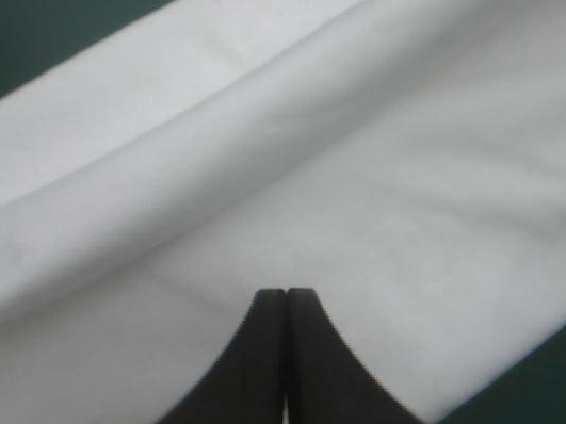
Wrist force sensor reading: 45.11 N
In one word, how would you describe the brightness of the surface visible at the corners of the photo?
Dark

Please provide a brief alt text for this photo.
Dark gripper above folded white fabric

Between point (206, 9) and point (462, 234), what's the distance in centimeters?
11.1 cm

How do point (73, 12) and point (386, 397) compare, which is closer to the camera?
point (386, 397)

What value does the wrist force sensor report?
The wrist force sensor reports 45.11 N.

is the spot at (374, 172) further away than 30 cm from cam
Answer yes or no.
no

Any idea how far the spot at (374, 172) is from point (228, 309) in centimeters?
6.4 cm

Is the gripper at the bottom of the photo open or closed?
It appears closed

